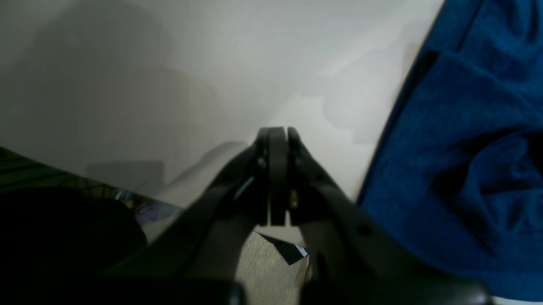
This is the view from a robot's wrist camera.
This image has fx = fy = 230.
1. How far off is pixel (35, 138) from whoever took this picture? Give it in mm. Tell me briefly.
It's roughly 149 mm from the lens.
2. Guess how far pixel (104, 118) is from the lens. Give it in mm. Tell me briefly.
I'd estimate 148 mm.
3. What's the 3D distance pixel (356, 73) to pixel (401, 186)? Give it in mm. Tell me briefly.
It's about 78 mm.
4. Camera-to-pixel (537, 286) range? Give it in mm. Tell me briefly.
It's roughly 150 mm from the lens.
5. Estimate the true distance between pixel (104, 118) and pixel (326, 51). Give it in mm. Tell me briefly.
149 mm
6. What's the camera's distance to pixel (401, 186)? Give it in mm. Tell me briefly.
It's about 148 mm away.
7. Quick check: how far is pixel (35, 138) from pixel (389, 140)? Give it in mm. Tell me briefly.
It comes to 230 mm.
